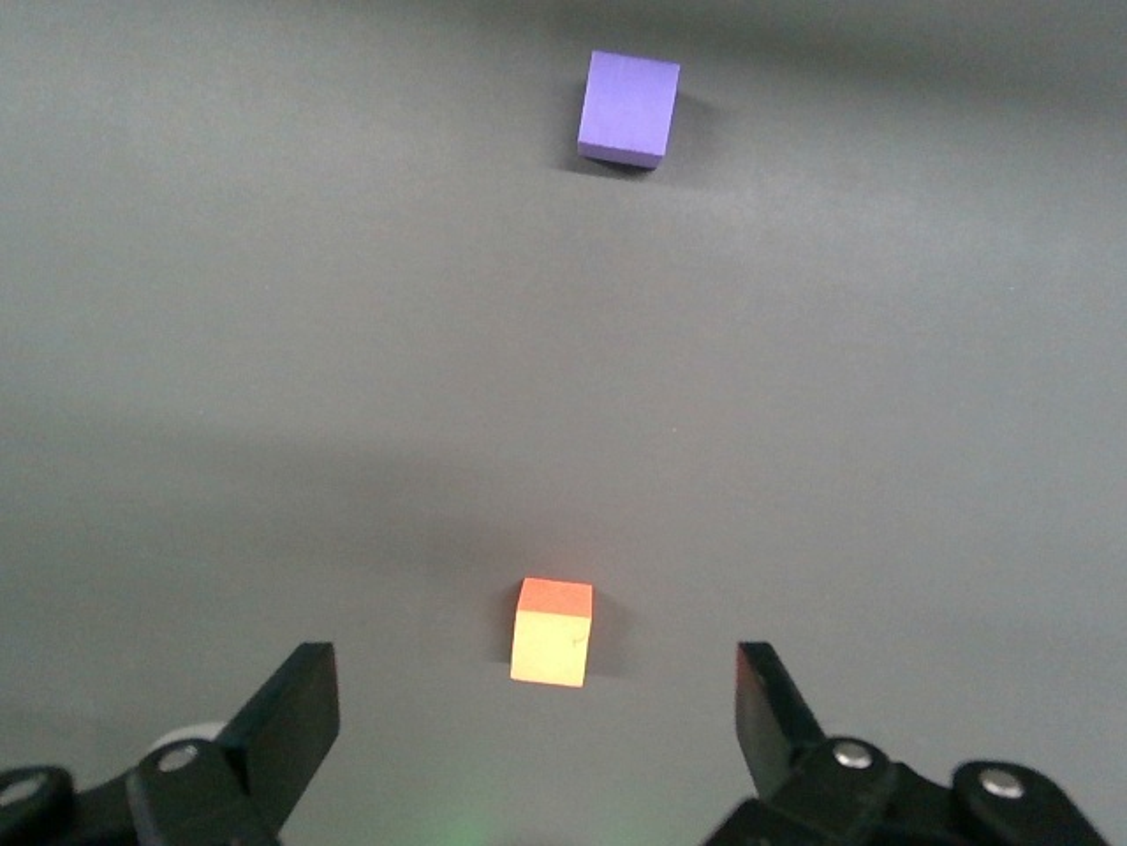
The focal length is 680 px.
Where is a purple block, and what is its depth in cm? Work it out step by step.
Position in the image: (631, 92)
Endpoints: (585, 103), (672, 117)
Apparent size = √((672 − 585)² + (117 − 103)²) = 88 px
True size ≈ 6.2 cm
Distance from the camera = focal length × true size ÷ apparent size = 680 × 6.2 ÷ 88 = 47.9 cm
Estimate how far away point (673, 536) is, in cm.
59.4
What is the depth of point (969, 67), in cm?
51.2
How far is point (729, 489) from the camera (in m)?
0.583
